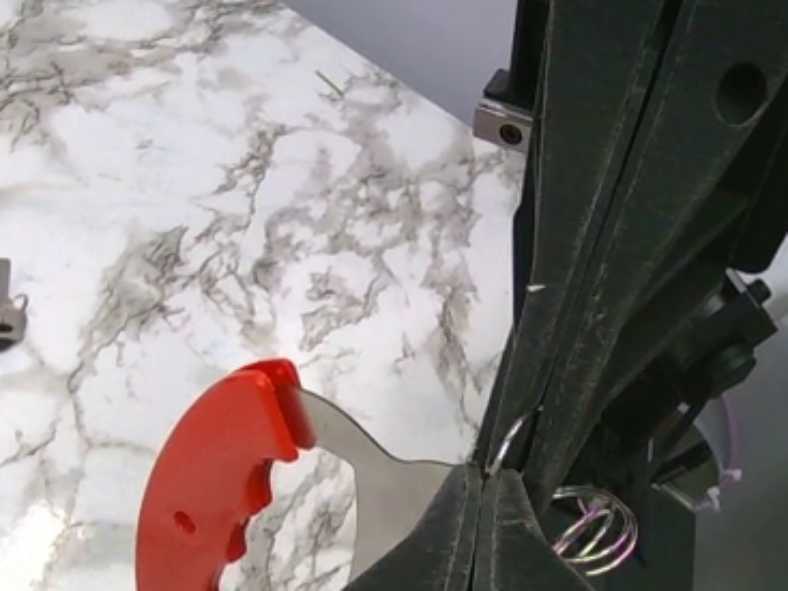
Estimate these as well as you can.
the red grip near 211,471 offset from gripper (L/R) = 6 centimetres to the left
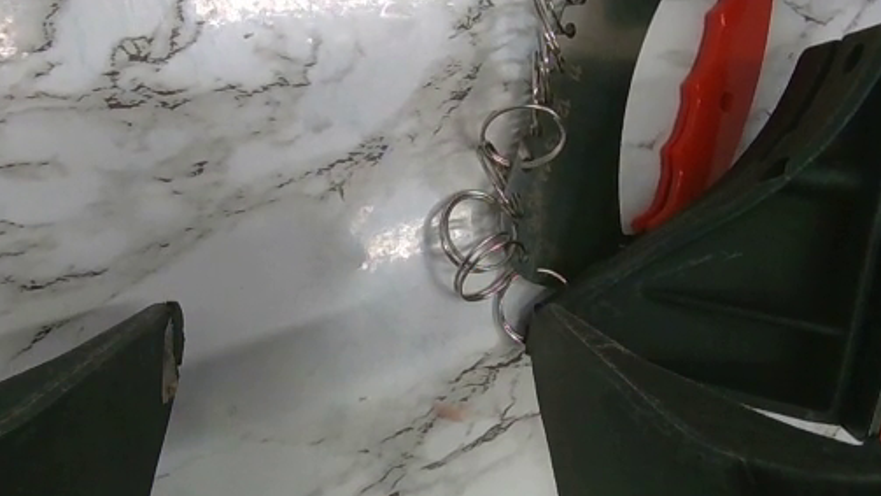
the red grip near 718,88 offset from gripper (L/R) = 12 centimetres to the right
